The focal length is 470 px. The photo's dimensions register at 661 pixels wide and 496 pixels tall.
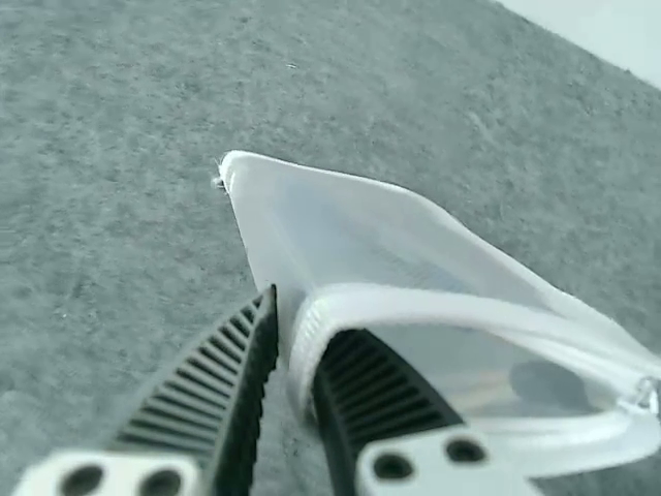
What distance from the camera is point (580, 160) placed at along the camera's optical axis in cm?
32.1

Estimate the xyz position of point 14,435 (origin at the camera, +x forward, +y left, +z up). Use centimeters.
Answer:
(22.8, 15.5, -9.0)

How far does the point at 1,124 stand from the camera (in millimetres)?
264

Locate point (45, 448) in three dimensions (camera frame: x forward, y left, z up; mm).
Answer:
(229, 139, -97)

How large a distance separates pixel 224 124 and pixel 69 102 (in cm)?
8.9

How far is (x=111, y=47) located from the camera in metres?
0.286

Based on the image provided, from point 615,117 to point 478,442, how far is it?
1.119ft

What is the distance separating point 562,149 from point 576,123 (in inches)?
1.00

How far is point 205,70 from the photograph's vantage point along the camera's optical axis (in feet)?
0.959

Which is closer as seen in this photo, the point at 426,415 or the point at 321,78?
the point at 426,415

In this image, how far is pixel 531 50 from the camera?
1.115 feet

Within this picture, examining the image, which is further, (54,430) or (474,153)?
(474,153)

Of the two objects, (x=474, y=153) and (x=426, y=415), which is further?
(x=474, y=153)

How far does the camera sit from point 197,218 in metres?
0.269

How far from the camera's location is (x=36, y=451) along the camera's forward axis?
0.228 m

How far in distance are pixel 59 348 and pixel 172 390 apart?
0.186 metres

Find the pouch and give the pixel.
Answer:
[413,259]

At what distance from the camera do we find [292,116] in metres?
0.295
